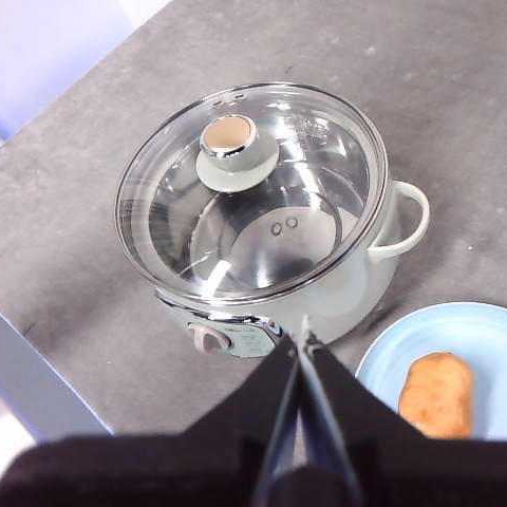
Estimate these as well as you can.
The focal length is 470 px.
Would you mind estimating how wide the steamer is, in cm?
Answer: Around 23.5 cm, I'd say.
Using depth, how far is the potato at (x=437, y=394) from the steamer at (x=273, y=306), in cm?
Answer: I'd say 14.4 cm.
Now determine: the steamer or the lid, which is farther from the camera?
Answer: The lid lies farther out.
